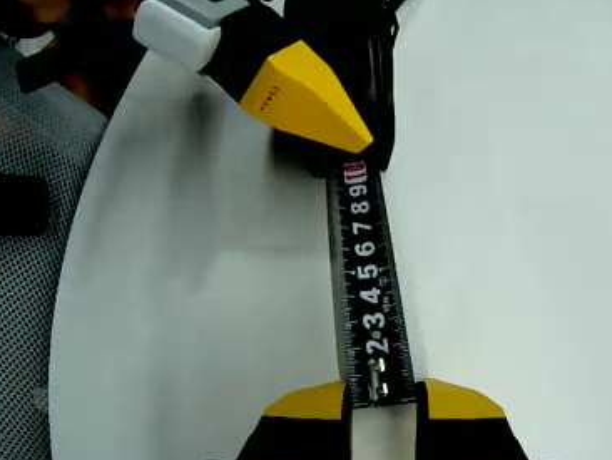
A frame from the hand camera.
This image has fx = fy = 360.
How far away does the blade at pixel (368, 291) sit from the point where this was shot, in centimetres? Approx. 11.8 centimeters
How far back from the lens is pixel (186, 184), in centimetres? Approx. 20.2 centimeters
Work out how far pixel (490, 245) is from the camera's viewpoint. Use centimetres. Approx. 13.9 centimeters
